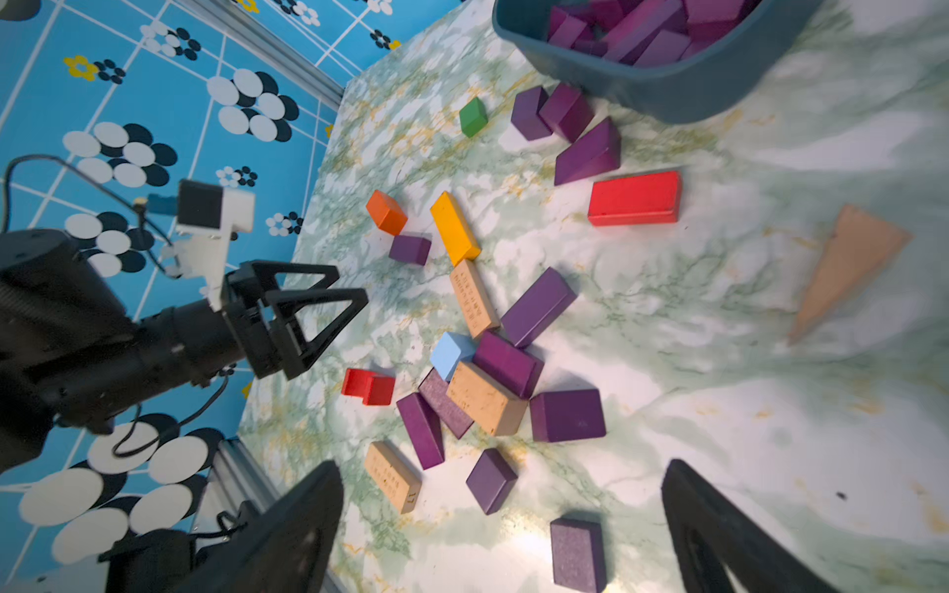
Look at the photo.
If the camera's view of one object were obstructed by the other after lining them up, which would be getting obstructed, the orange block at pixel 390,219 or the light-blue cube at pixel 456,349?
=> the orange block
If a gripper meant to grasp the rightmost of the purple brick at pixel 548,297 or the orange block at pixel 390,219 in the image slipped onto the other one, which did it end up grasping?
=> the orange block
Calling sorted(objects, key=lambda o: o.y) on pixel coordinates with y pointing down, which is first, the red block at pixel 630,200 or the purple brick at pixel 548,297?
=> the red block
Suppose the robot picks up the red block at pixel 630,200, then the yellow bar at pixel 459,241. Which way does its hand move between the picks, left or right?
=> left
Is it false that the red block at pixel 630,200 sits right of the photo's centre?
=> no
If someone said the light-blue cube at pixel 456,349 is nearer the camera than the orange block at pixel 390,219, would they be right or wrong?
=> right
